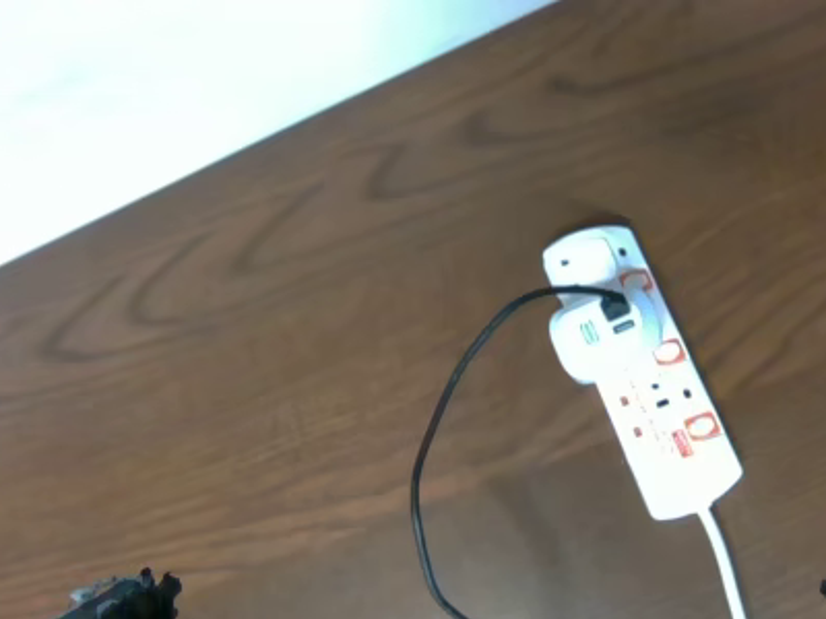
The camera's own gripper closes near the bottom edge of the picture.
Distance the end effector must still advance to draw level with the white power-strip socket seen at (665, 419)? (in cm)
32.1 centimeters
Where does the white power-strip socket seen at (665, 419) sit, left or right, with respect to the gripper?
Right
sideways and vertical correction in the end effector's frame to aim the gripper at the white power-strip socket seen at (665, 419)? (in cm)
Right by 11.9 centimeters and down by 14.5 centimeters
